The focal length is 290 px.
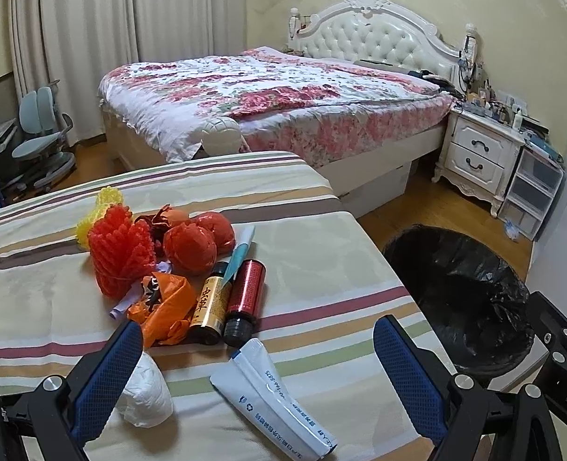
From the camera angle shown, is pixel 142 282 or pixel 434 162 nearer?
pixel 142 282

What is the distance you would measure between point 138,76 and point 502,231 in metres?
2.446

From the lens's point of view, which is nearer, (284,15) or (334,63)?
(334,63)

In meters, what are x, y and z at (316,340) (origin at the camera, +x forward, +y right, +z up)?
(0.203, 0.026, -0.082)

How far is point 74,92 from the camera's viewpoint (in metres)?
1.901

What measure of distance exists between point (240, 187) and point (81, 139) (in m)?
2.782

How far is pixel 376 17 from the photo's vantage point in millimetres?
1831

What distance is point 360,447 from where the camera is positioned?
13.8 centimetres

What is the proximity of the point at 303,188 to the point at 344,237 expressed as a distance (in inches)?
4.28

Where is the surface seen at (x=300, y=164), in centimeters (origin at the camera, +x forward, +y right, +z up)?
(44.4, 2.8, 10.3)

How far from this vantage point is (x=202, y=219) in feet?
0.851

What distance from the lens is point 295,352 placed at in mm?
194

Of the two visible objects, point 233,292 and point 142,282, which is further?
point 233,292

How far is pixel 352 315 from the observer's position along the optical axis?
0.736 feet

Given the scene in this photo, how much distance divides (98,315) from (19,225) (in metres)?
0.275

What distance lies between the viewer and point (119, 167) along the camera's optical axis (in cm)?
186.9

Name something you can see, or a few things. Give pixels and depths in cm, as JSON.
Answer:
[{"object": "red netting", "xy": [119, 252], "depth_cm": 19.1}, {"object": "white-and-blue sachet", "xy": [276, 401], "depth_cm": 14.1}, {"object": "orange wrapper", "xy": [165, 302], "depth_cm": 17.9}, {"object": "gold bottle", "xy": [209, 307], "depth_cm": 19.7}, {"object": "white crumpled wad", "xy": [142, 390], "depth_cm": 12.7}]

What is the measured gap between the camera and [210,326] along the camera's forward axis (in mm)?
183
